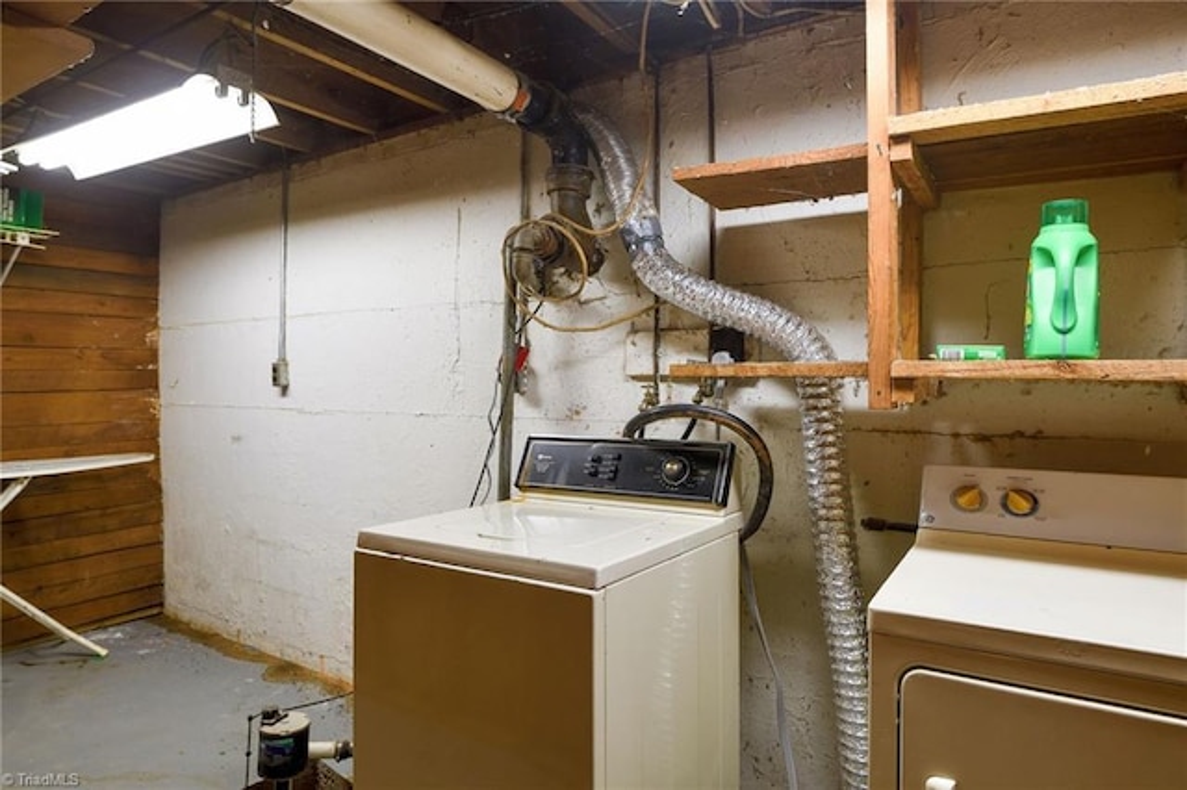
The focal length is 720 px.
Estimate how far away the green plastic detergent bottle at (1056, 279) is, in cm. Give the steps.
Opposite edges: (1061, 199), (1061, 359)
True span ≈ 27.4 cm
Span in pixels = 359 - 199 = 160 px
Depth = focal length · true span / span in pixels = 720 · 27.4 / 160 = 123.3 cm
